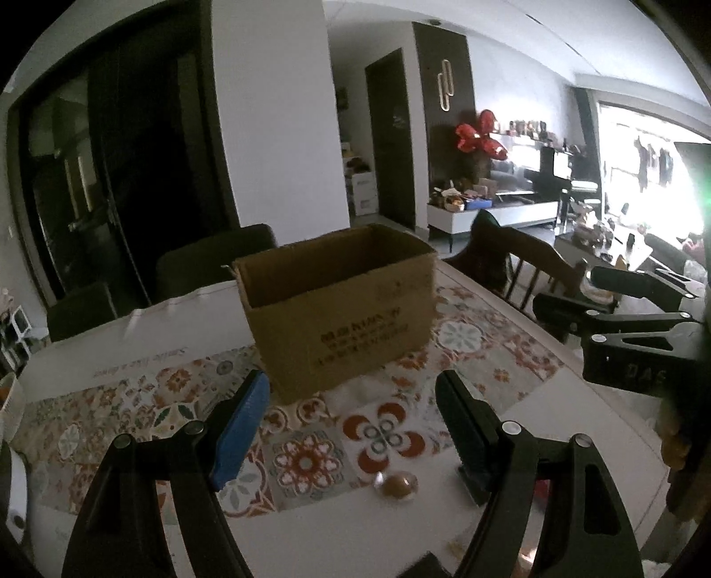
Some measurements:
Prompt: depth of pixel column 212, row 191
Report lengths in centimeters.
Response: 124.1 cm

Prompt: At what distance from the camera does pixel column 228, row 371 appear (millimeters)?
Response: 386 mm

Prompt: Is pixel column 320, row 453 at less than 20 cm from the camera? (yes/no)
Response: No

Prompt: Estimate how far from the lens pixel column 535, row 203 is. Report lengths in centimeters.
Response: 249.7 cm

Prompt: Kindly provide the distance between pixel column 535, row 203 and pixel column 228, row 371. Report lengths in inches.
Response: 132.8 in

